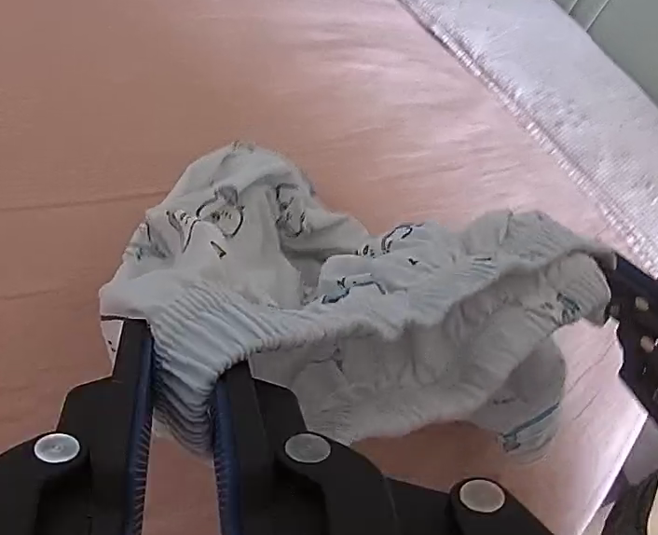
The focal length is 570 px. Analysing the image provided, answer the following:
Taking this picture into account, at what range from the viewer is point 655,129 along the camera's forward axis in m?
0.791

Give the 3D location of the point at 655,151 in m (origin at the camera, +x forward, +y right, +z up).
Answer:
(0.739, 0.492, 0.144)

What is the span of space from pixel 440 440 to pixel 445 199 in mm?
227

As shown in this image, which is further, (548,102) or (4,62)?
(548,102)

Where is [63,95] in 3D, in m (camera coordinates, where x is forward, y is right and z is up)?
(0.337, -0.172, 0.112)

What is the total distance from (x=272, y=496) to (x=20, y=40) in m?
0.392

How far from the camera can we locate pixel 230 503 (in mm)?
75

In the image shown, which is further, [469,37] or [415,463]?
[469,37]

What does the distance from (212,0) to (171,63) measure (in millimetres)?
138

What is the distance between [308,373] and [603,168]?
0.650 meters

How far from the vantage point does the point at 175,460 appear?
0.245 m

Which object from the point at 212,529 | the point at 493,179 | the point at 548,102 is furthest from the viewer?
the point at 548,102

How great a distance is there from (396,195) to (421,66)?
273 mm

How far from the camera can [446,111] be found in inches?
23.87

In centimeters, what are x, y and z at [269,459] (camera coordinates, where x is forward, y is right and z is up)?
(8.1, -0.7, -2.8)

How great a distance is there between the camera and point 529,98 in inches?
28.16

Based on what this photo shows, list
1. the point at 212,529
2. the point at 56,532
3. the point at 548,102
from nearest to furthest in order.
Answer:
the point at 56,532 → the point at 212,529 → the point at 548,102

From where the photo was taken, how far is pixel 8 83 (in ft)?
1.040

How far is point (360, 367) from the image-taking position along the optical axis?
6.17 inches

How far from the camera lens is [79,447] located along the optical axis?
0.242ft

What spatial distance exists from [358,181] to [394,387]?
0.298 m

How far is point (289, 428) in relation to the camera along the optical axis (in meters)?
0.091

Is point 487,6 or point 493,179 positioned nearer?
point 493,179
